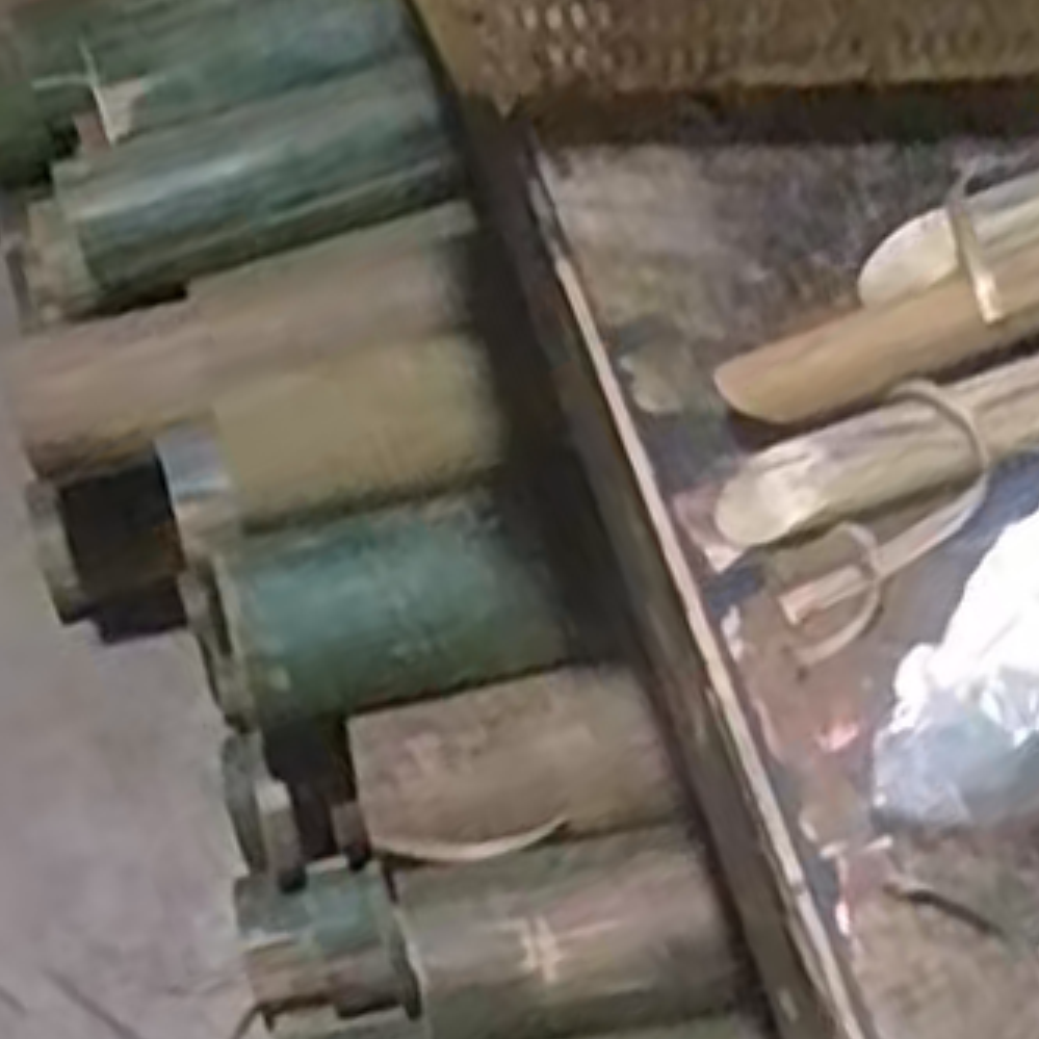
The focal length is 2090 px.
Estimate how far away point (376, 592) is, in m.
0.828
